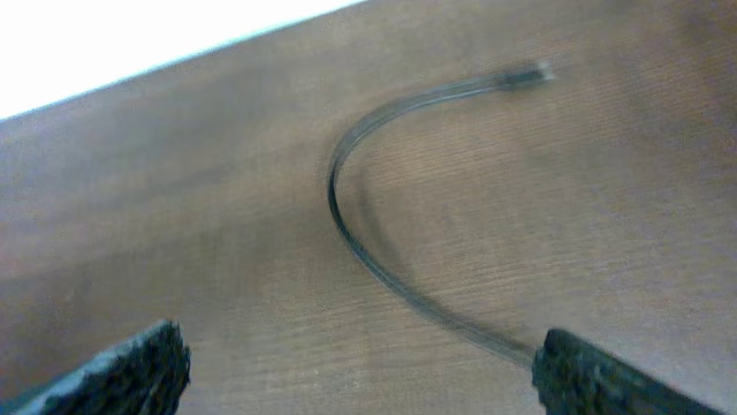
[request] i need the depth for the spot at pixel [533, 301]
[cm] Roughly is fine.
[reply] Close to 19 cm.
[request] Of the spot at pixel [719, 327] and the spot at pixel [530, 82], which sits deeper in the scene?
[reply] The spot at pixel [530, 82].
[request] How far is the spot at pixel [395, 223] from where the picture was taken (cm)? Roughly is fine.
[reply] Maybe 22 cm.
[request] Camera-to-spot at pixel [83, 315] range (cm)? Roughly is fine.
[reply] The spot at pixel [83, 315] sits about 25 cm away.
[request] What's the z-distance of the spot at pixel [164, 220] from the camera (cm)? Roughly is fine.
[reply] Estimated at 26 cm.
